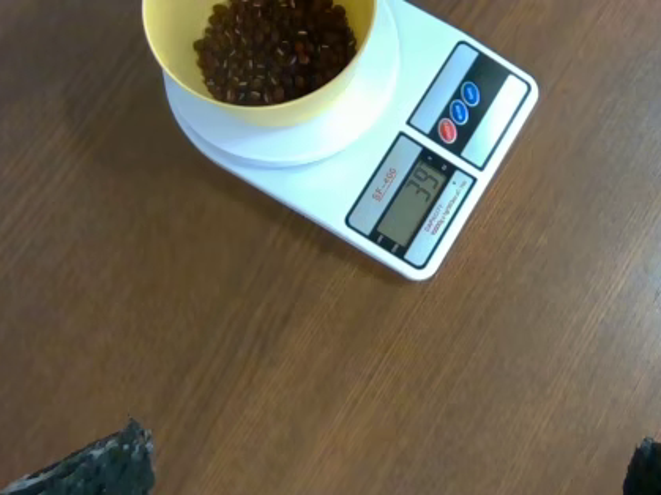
Question: Up or down, and how much, to bring the fingers in line with the round white platform in the wrist camera picture (centimetres)?
Answer: 1.4 centimetres up

Question: Up or down, and how much, to bring the fingers in line with the bowl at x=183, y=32 in the wrist camera picture (centimetres)?
Answer: 7.4 centimetres up

Question: Along the approach direction, how far is the bowl past the fingertips (centimetres)?
Answer: 24.6 centimetres

Question: Does reaching the round white platform mean moving the hand left or right?
Answer: Left

